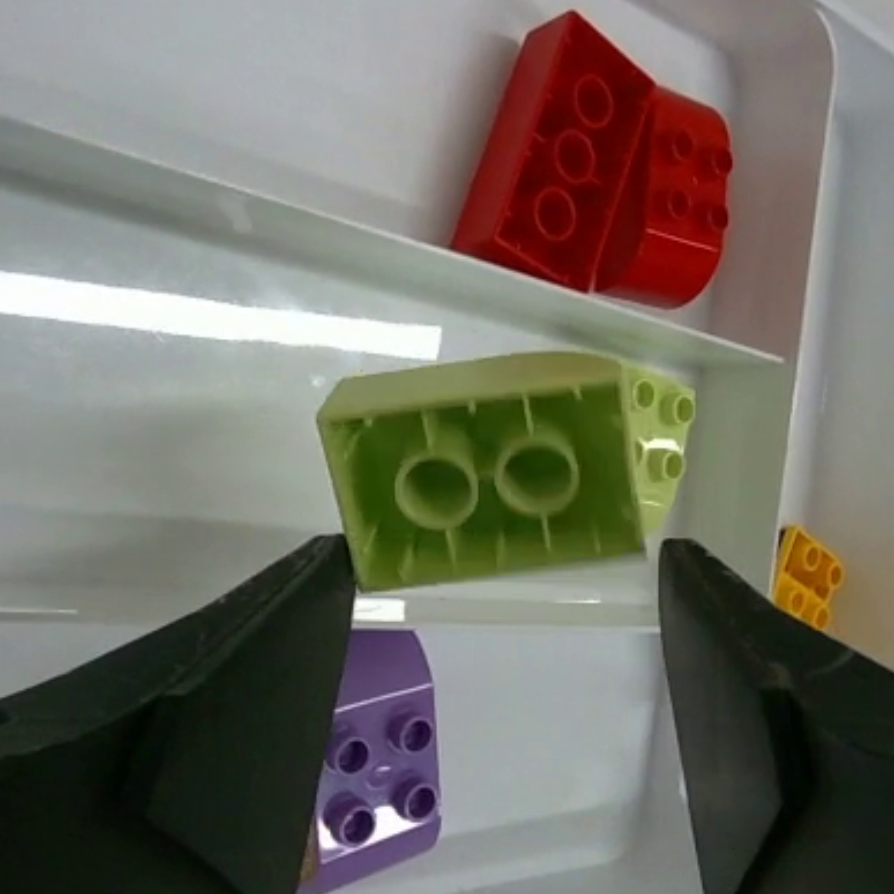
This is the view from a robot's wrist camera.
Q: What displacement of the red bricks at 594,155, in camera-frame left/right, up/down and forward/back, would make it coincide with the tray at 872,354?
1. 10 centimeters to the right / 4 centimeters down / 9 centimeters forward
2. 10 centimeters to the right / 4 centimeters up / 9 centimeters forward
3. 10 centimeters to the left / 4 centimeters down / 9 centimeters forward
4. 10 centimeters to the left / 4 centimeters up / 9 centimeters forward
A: 1. 10 centimeters to the right / 4 centimeters down / 9 centimeters forward
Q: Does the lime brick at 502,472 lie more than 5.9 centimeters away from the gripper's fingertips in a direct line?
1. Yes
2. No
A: 2. No
